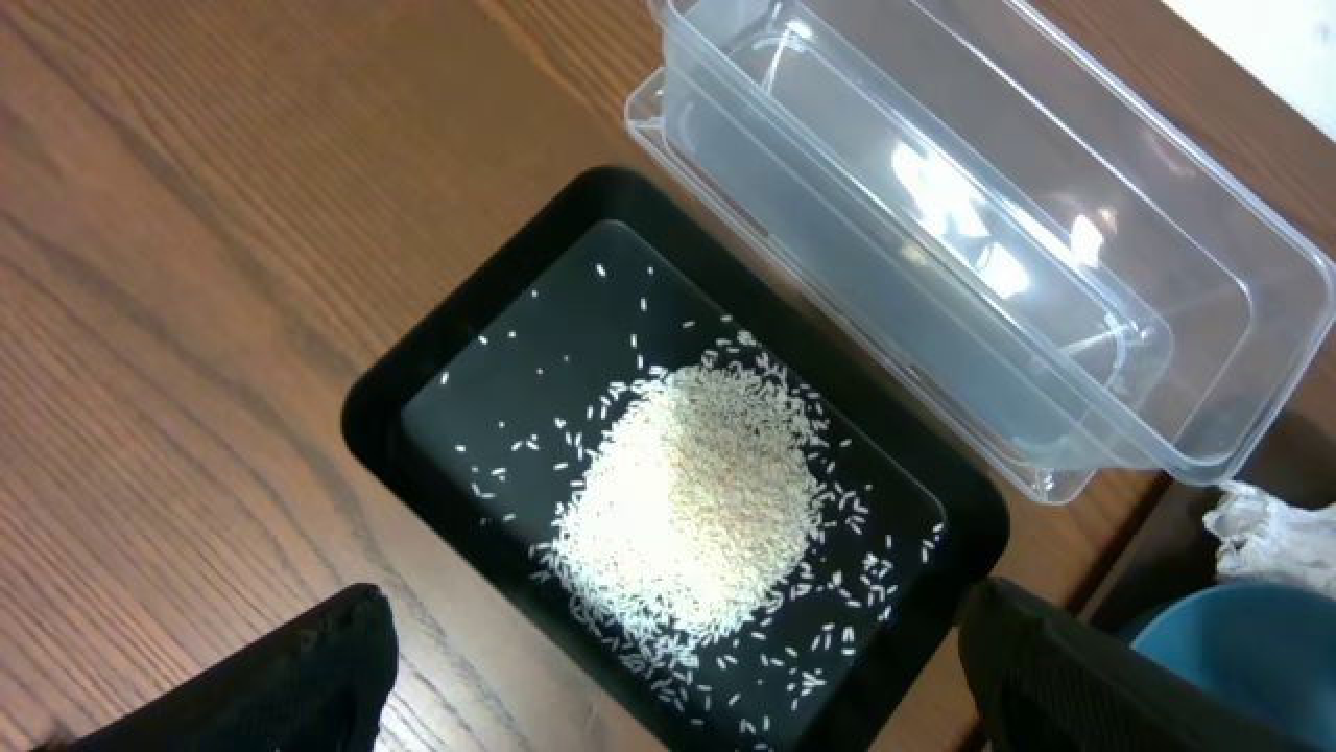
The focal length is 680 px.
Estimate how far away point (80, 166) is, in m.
0.34
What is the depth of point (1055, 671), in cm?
7.4
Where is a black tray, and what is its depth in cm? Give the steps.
Pixel: (527, 379)
Edges: (463, 285), (908, 686)
Apparent size = sqrt((908 - 463)^2 + (686 - 285)^2) = 599 px
True size ≈ 28.4 cm
Depth = focal length * true size / apparent size = 680 * 28.4 / 599 = 32.2 cm
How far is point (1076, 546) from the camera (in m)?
0.36
